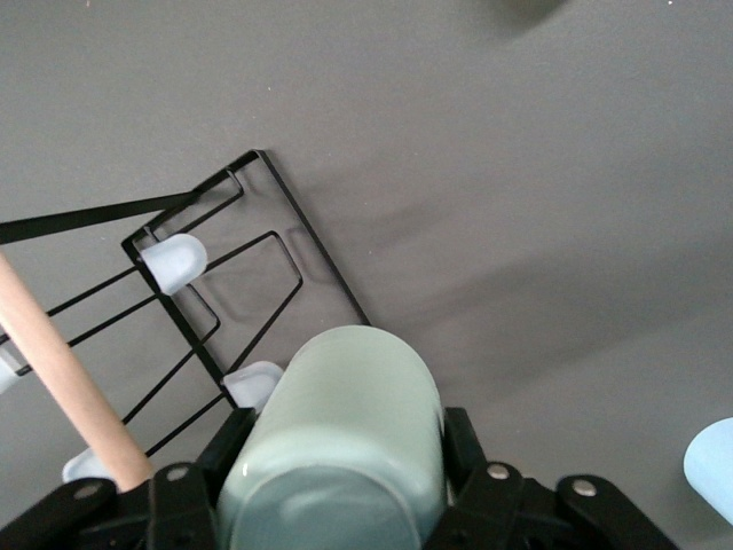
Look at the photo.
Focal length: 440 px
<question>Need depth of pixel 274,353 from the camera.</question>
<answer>0.353 m</answer>
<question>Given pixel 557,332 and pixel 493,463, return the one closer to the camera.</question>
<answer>Pixel 493,463</answer>
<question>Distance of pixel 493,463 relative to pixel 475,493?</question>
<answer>0.017 m</answer>
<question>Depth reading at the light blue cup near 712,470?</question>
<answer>0.315 m</answer>
